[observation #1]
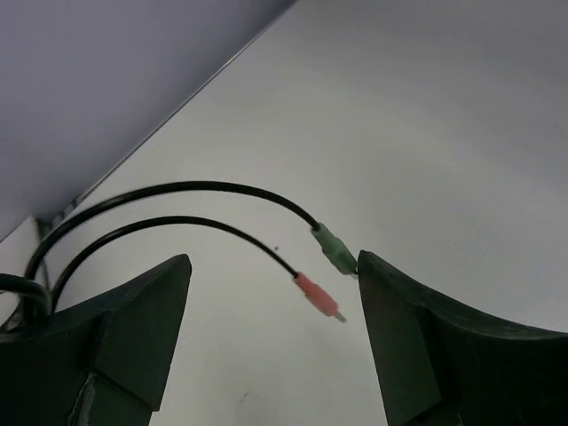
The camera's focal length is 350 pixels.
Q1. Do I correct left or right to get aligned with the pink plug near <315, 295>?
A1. Right

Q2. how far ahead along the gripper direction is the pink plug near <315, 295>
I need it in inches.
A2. Approximately 2.8 inches

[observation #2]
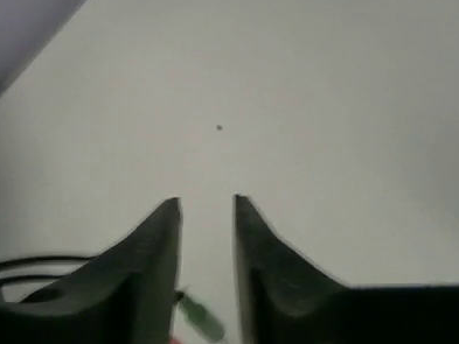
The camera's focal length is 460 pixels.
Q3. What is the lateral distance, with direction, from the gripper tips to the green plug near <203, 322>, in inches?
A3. Left by 0.4 inches

